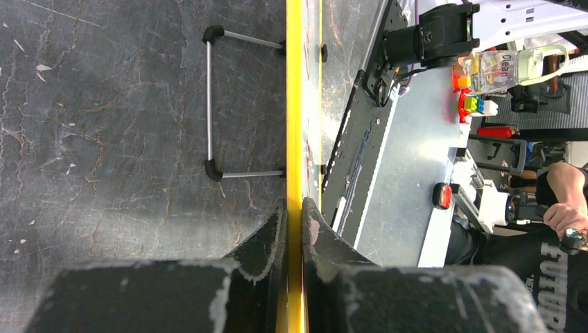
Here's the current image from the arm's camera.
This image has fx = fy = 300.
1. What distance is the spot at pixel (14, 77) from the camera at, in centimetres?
The spot at pixel (14, 77) sits about 20.4 cm away.
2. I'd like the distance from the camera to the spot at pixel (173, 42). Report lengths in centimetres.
27.9 cm from the camera.
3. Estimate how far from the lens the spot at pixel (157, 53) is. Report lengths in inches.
About 10.6 in.
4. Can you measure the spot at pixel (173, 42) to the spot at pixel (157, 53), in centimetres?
Close to 2.0 cm.
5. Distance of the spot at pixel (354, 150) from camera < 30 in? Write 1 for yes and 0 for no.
1
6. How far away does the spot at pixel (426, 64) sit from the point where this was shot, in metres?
Estimated at 0.481 m.
